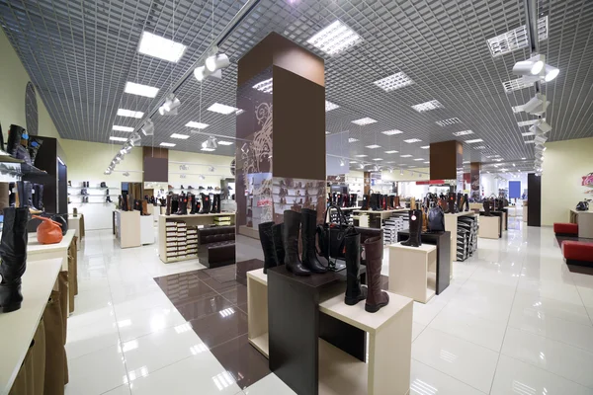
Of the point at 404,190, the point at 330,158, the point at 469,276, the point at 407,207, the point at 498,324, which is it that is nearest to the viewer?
the point at 498,324

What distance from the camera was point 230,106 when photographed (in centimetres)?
674

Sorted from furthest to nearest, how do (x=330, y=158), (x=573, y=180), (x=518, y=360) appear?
(x=573, y=180) > (x=330, y=158) > (x=518, y=360)

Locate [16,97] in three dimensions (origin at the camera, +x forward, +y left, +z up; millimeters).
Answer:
(4402, 4938, 1768)

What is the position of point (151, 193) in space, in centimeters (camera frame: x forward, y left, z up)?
(1270, 736, 23)

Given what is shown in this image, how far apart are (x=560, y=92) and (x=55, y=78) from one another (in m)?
11.2

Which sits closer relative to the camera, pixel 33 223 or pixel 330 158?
pixel 33 223

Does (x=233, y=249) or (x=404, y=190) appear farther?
(x=404, y=190)

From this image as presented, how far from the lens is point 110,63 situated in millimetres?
4527

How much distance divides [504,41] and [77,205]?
48.3 feet

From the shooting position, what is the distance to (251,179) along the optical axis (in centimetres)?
359

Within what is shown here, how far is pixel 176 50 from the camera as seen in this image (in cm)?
419

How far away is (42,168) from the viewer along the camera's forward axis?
13.5 feet

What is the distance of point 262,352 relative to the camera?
231 centimetres

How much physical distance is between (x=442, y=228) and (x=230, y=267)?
402 cm

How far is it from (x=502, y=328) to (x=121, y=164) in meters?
14.5

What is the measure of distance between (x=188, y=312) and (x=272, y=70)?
3.28 m

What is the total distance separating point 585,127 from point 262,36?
12.2 meters

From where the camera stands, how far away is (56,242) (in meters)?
2.83

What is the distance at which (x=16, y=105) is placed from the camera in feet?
14.5

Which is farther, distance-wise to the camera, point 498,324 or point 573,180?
point 573,180

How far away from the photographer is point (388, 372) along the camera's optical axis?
5.12ft

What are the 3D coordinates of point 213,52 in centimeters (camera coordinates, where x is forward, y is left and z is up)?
(315, 104, 183)
